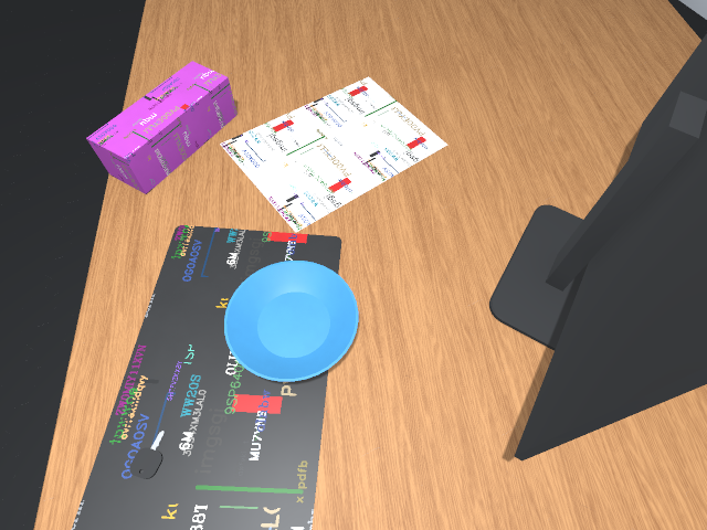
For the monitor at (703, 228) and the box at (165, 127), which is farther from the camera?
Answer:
box
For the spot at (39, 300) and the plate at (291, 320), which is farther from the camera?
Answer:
spot at (39, 300)
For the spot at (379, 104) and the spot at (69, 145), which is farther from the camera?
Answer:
spot at (69, 145)
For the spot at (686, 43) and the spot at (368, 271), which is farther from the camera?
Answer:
spot at (686, 43)
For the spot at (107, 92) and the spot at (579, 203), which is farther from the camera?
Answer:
spot at (107, 92)
